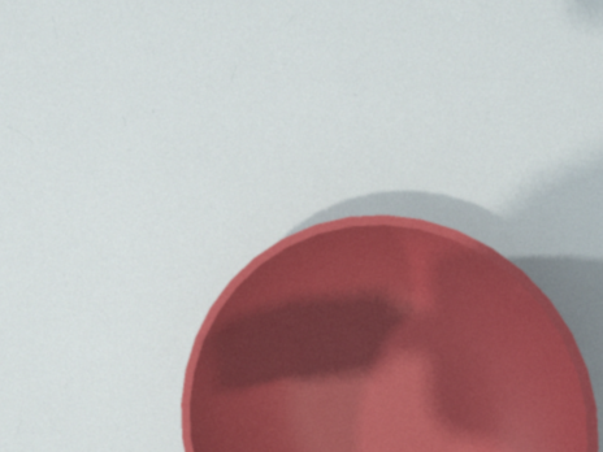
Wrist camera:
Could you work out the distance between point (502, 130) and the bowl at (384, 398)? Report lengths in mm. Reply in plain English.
The distance from point (502, 130) to the bowl at (384, 398) is 100 mm.

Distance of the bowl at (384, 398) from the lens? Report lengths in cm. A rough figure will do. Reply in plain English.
Relative to the camera, the bowl at (384, 398) sits at a depth of 20 cm.

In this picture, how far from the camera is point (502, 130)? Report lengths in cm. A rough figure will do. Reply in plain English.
Point (502, 130) sits 20 cm from the camera.

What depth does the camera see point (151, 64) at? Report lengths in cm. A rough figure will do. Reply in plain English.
Point (151, 64) sits 23 cm from the camera.

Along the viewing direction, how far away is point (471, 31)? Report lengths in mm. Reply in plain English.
The range from the camera to point (471, 31) is 200 mm.

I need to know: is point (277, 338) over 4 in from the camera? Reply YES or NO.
YES

